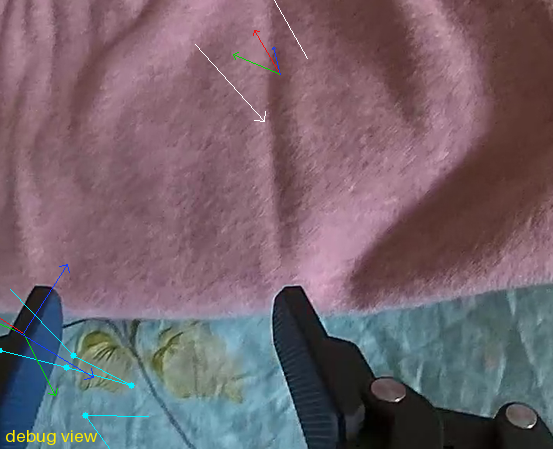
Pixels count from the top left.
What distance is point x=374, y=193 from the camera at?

6.4in

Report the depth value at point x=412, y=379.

6.4in

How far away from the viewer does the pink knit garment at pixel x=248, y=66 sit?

7.1in

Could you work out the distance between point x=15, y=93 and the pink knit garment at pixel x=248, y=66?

5.4in

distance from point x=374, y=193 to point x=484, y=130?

1.8in

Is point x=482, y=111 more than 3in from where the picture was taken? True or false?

true

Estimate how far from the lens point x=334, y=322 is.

7.1in

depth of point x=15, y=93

8.8in

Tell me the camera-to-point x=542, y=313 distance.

6.0in

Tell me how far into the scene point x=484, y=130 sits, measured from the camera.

6.0in

